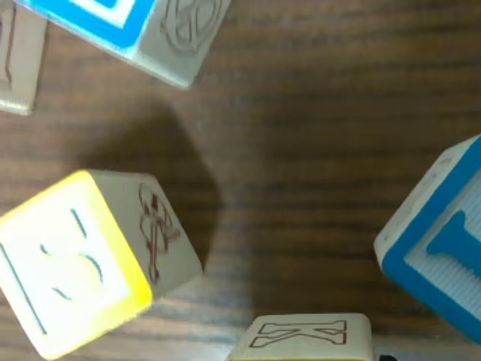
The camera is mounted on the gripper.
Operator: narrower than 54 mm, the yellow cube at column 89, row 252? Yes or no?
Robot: yes
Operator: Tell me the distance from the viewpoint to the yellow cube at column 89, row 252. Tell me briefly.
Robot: The depth is 87 mm.
